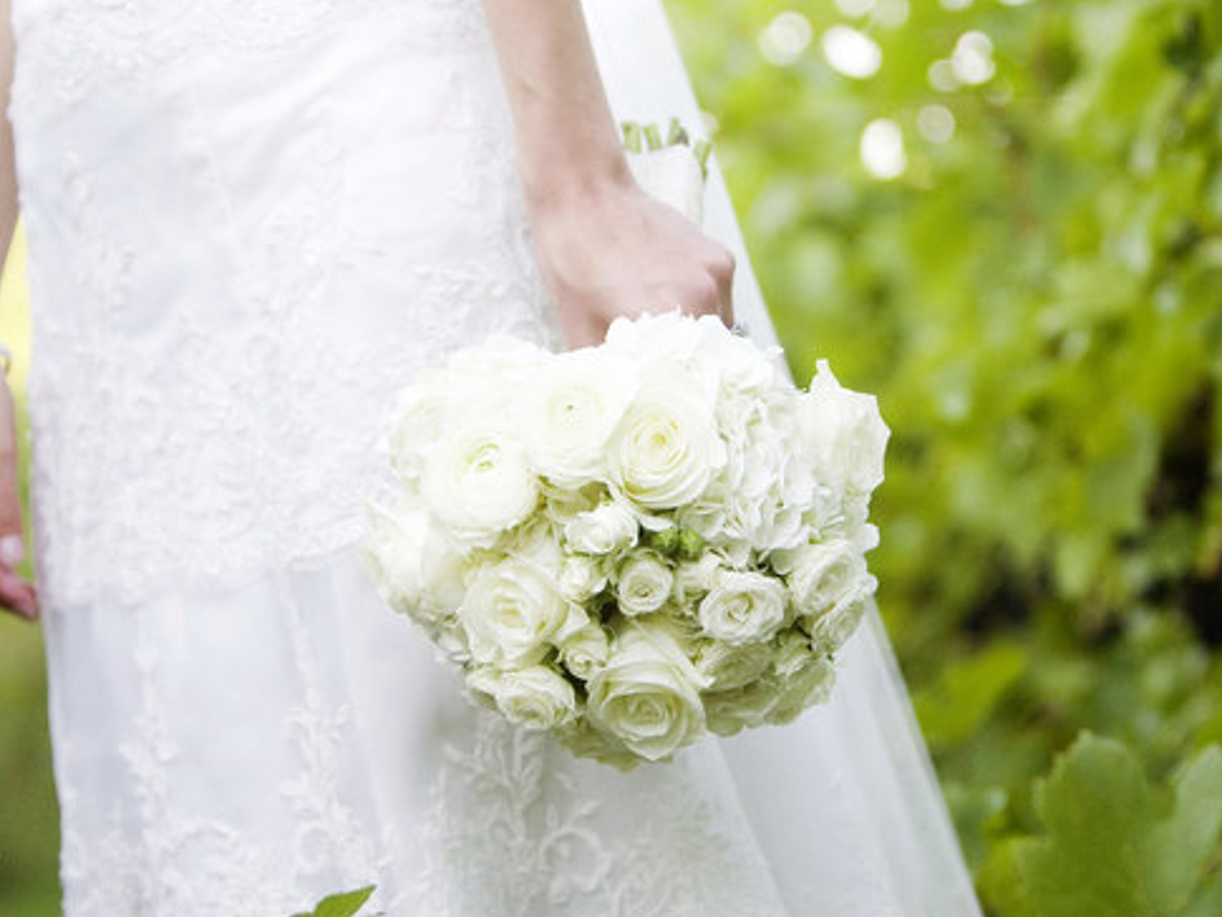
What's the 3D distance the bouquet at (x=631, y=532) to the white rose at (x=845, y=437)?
4.9 inches.
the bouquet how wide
8.8 inches.
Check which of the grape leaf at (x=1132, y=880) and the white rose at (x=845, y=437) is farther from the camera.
The white rose.
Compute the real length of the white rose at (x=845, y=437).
2.8 inches.
